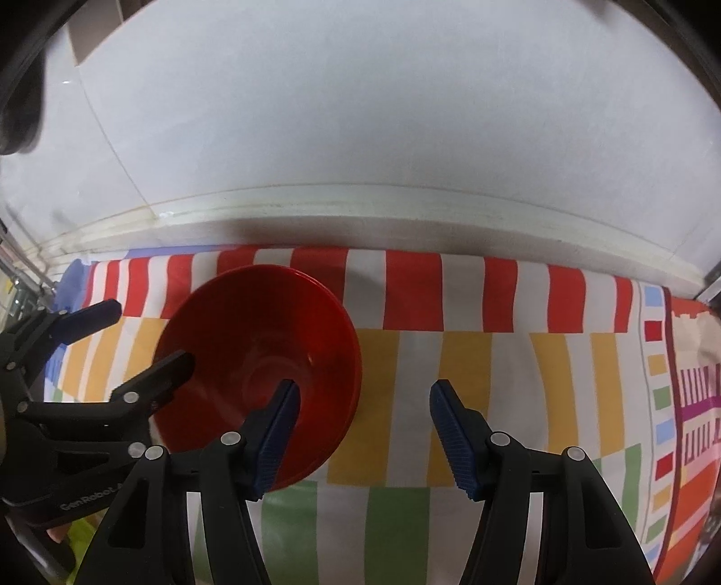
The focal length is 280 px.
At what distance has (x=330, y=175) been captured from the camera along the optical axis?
7.19 inches

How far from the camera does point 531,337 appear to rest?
0.186 m

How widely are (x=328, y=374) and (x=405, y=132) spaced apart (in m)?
0.153

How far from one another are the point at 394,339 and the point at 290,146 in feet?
0.503

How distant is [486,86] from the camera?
107 mm

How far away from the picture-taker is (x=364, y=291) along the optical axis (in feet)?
0.660

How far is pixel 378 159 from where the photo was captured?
0.167 metres

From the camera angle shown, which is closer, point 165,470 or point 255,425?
point 165,470

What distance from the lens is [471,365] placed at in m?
0.180

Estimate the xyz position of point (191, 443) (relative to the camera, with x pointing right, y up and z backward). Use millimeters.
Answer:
(-94, -72, -116)

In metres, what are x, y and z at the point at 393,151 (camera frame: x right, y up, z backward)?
(0.019, 0.104, -0.160)

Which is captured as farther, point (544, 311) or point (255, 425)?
point (544, 311)

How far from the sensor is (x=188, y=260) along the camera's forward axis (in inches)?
8.47

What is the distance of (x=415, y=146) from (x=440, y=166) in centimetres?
2.3

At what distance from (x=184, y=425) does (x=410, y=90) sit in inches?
8.91

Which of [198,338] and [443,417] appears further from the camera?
[198,338]

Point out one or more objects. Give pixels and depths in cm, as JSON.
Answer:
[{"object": "striped cloth", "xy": [450, 360], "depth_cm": 18.2}, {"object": "red bowl", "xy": [270, 324], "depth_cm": 16.5}, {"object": "white tiled wall", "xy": [360, 134], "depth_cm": 15.1}]

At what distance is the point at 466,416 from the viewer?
0.289 feet
